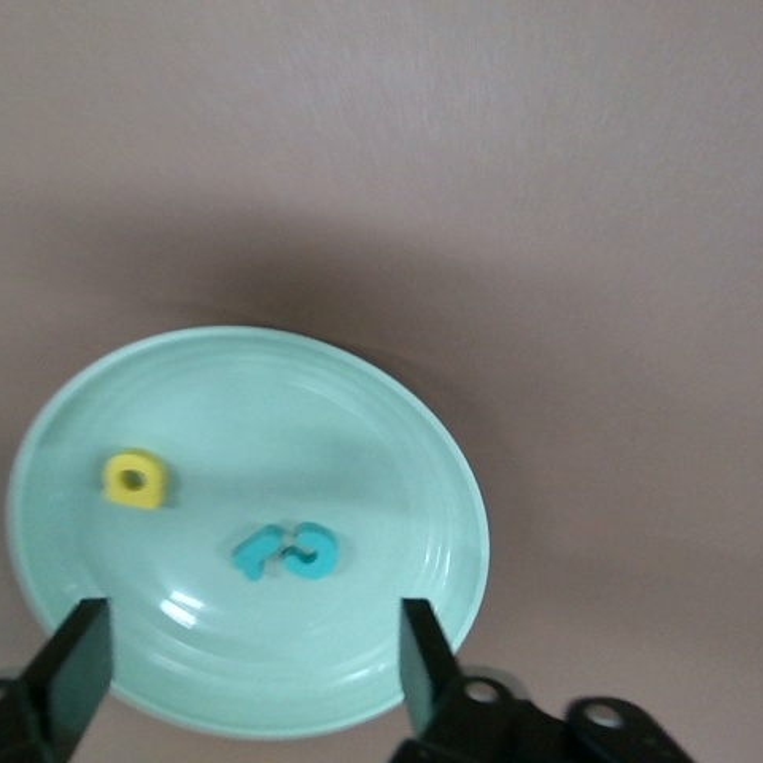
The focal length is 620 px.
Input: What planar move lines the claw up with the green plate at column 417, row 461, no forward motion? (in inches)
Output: 2.4 to the right; 1.0 up
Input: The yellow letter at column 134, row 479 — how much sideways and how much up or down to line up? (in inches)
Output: 2.3 to the left; 0.5 up
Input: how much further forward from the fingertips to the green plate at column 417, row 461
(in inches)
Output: 3.5
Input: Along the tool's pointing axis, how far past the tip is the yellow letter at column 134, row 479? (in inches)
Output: 4.1
